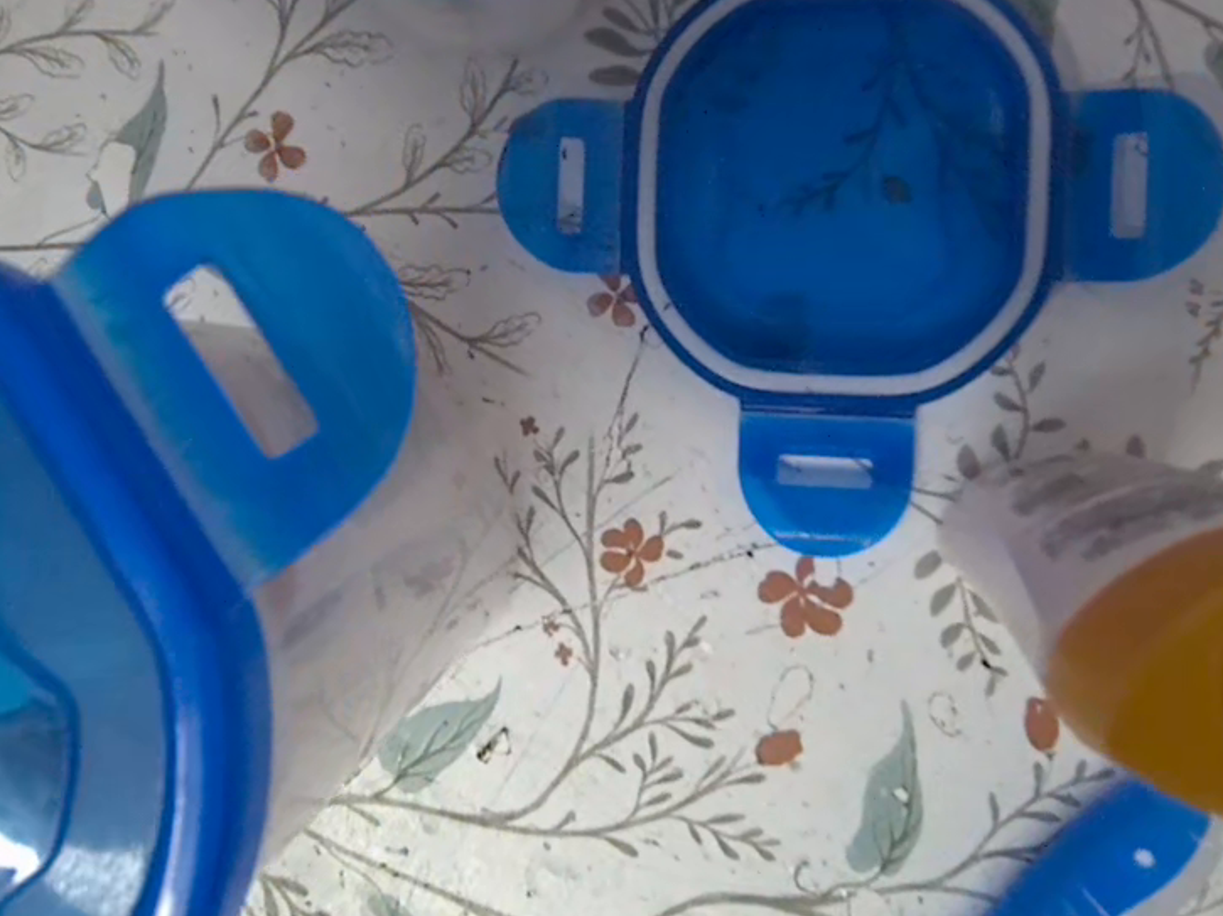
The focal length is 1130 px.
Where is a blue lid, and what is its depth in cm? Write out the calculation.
Location: (849, 177)
Endpoints: (682, 18), (1007, 344)
Size in pixels = √((1007 − 682)² + (344 − 18)²) = 460 px
Physical size ≈ 8.5 cm
Depth = focal length × physical size / size in pixels = 1130 × 8.5 / 460 = 20.9 cm
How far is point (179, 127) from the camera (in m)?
0.262
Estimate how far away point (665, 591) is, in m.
0.236
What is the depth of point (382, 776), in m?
0.251
